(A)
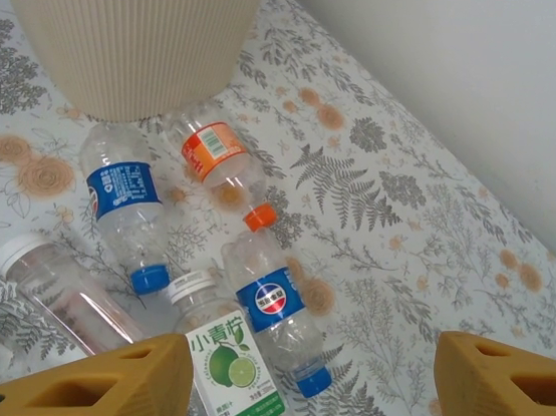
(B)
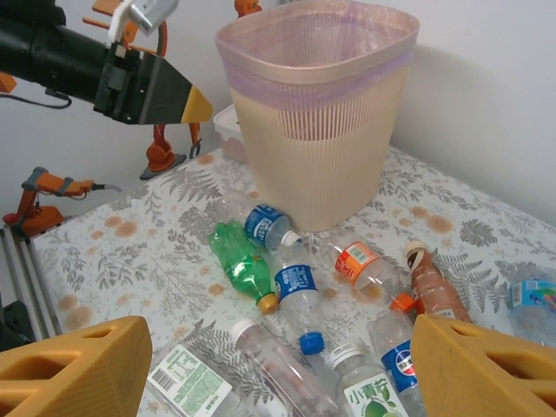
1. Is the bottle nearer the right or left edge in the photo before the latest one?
left
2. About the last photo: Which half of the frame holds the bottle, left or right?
right
